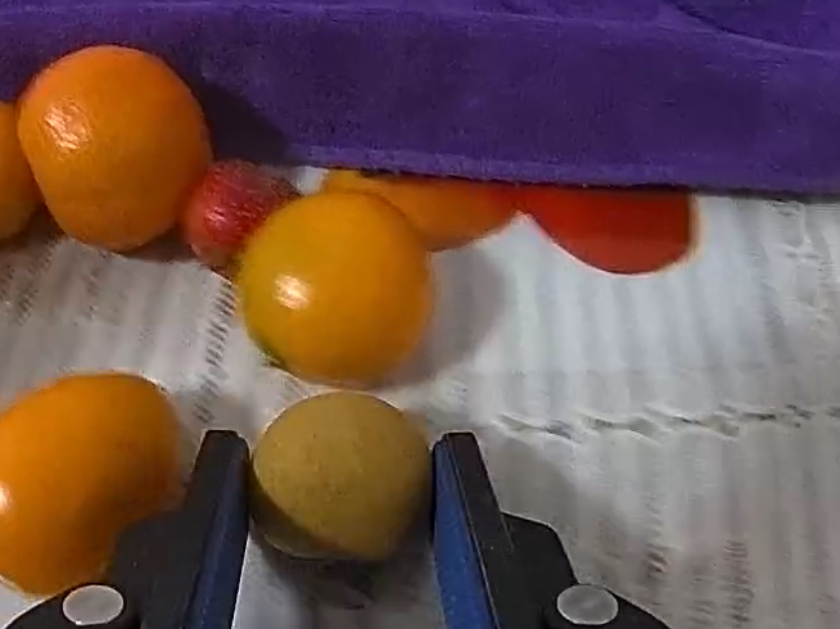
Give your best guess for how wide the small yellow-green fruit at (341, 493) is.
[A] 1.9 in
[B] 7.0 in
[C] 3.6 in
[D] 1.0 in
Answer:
[D]
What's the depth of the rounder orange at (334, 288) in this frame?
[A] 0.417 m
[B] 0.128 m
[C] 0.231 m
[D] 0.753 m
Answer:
[B]
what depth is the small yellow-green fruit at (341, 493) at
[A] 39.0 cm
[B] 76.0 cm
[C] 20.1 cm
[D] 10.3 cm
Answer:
[D]
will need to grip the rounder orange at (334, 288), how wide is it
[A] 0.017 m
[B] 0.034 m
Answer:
[B]
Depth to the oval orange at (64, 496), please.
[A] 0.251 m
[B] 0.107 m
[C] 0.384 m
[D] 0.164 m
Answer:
[B]
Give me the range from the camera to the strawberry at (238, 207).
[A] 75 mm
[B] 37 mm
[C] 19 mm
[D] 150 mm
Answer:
[D]
